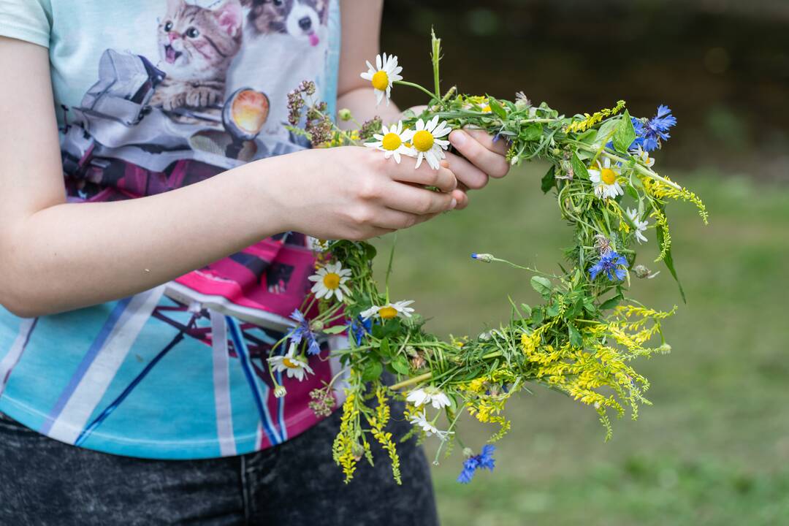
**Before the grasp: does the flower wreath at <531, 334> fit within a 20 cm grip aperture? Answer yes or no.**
No.

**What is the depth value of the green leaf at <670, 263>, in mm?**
1004 mm.

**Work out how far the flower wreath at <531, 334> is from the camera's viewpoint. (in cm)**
99.2 cm.

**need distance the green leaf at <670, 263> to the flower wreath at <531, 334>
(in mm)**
115 mm.

